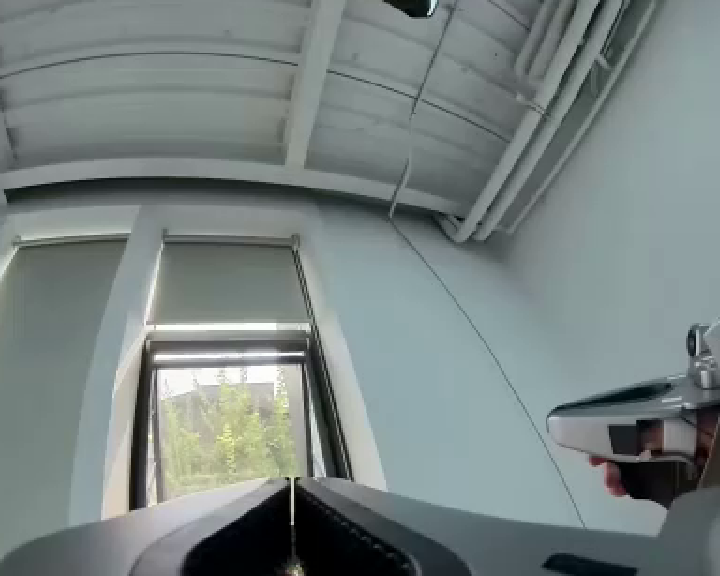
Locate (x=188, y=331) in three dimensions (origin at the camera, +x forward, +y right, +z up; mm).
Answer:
(1050, -723, -167)

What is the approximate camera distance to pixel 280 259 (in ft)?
5.03

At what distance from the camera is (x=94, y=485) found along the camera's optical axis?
0.39m

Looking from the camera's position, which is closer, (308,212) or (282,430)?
(282,430)

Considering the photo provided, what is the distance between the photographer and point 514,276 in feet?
6.80

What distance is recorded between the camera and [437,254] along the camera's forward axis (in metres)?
1.81

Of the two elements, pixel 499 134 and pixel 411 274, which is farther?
pixel 499 134

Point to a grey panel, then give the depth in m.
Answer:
(231,282), 1.291 m

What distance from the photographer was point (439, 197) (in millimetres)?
1920

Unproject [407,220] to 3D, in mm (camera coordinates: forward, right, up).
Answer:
(2010, 334, 469)

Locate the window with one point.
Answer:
(231, 421)

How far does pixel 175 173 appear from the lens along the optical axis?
124.7cm

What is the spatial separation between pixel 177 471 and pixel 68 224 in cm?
139.8

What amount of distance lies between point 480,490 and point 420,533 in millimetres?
1019

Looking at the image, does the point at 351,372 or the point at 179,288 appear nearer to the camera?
the point at 351,372

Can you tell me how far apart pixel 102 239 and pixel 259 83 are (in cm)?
115.6

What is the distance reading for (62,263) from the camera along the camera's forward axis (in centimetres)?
95.8

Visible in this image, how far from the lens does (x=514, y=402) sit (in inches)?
44.79

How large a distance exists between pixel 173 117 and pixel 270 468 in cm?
181.9
